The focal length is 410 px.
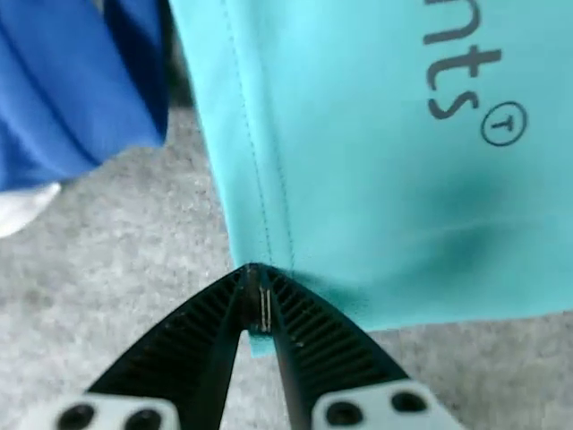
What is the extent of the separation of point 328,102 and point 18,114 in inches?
2.73

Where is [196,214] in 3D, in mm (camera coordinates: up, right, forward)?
(-2, -25, 129)

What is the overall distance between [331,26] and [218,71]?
0.096 feet

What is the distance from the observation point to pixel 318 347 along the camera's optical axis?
9.3 cm

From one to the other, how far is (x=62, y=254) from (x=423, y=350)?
0.432 ft

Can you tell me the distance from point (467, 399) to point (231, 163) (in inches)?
5.35

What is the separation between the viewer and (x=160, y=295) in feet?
0.47

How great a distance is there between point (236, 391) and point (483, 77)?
0.14m

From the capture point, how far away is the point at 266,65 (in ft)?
0.33

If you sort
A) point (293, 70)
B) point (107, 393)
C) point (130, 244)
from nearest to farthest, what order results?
point (107, 393) < point (293, 70) < point (130, 244)

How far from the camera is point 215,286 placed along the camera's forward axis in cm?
11.4

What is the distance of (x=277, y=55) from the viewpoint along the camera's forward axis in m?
0.10

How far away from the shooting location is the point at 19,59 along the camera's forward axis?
75 mm

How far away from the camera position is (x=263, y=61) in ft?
0.33

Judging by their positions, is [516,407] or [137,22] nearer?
[137,22]

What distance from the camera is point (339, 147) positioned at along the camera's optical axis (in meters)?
0.11

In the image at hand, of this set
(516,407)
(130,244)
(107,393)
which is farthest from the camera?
(516,407)

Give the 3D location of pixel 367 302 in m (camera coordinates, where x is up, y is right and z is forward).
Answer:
(-0.029, 0.028, 0.127)

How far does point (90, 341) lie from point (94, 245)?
43mm

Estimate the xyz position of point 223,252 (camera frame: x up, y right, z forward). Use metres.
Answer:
(-0.014, -0.018, 0.136)

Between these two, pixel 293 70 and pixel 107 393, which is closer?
pixel 107 393

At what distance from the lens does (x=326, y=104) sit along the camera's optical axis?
10.7cm
